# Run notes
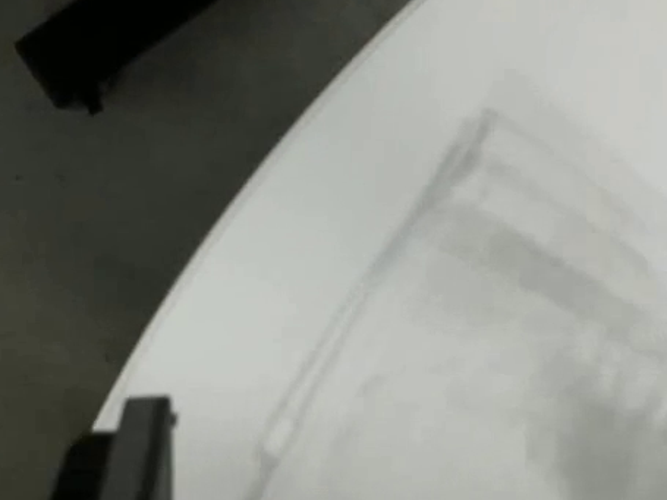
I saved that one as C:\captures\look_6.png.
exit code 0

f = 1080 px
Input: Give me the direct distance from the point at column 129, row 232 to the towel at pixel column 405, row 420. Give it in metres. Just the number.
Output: 0.804
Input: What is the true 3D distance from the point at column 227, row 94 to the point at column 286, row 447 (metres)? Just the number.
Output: 0.808
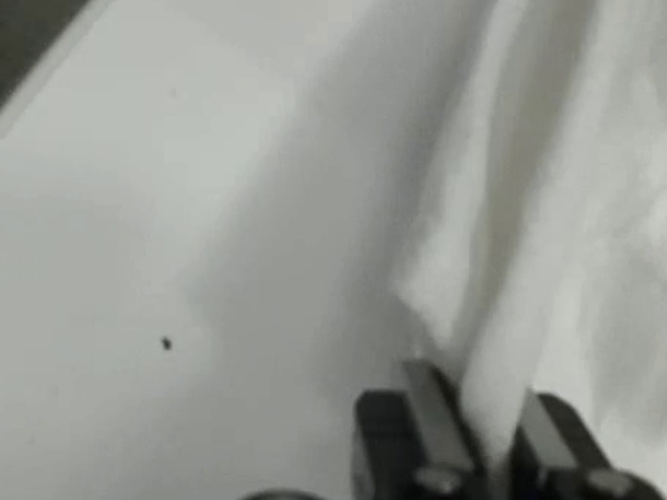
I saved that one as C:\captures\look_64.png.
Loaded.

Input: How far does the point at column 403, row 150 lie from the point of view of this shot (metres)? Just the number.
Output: 0.205
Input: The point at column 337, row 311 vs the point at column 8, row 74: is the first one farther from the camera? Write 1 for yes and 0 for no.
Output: 0
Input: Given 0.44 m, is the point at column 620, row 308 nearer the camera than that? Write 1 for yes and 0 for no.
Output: 1
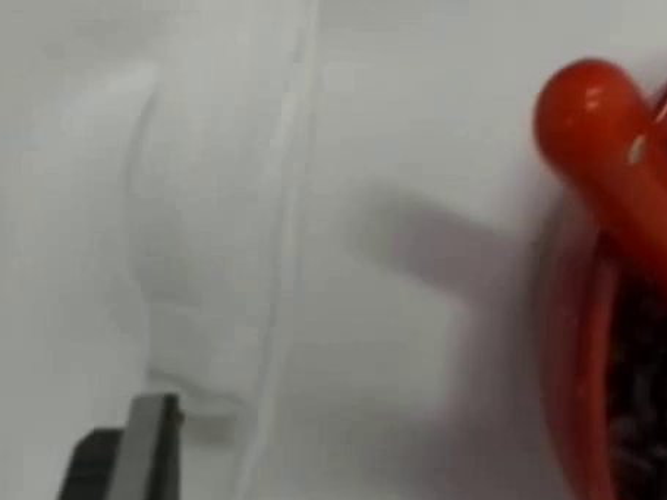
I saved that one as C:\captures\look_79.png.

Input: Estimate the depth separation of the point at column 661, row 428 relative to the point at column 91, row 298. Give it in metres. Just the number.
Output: 0.069
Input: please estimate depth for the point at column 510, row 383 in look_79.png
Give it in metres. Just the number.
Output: 0.262
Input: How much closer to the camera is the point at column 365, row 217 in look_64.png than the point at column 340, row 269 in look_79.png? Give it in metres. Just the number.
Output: 0.034
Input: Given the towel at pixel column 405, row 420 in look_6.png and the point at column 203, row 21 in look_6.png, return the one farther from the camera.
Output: point at column 203, row 21 in look_6.png
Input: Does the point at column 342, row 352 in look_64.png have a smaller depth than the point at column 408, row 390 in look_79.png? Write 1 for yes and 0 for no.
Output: 1
